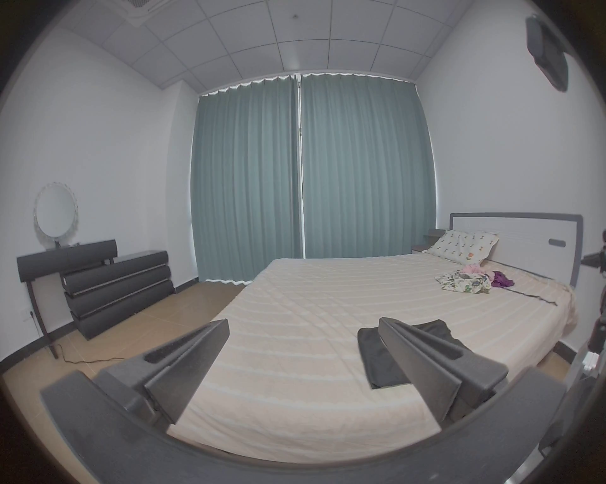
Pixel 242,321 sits 56.2 centimeters from the camera.
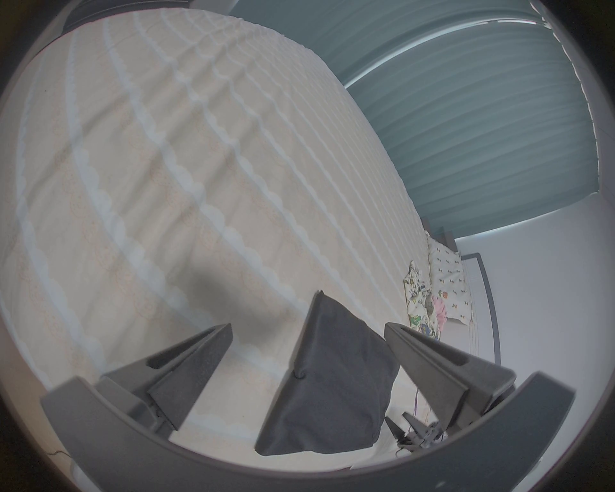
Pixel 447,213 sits 133.8 centimeters from the camera.
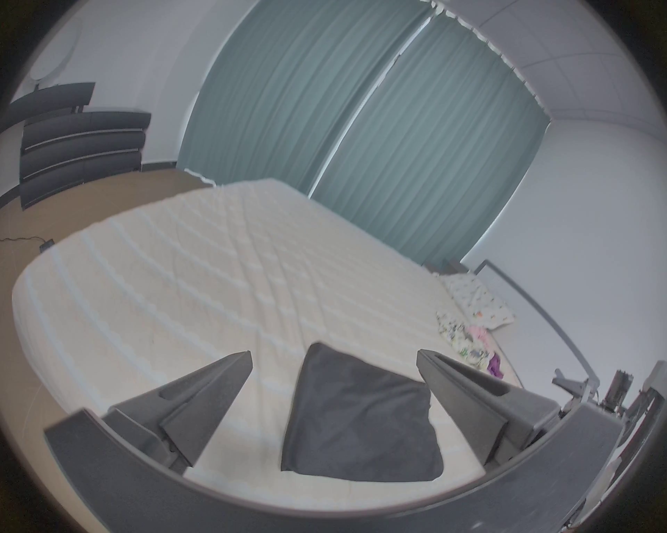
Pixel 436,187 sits 148.0 centimeters from the camera.
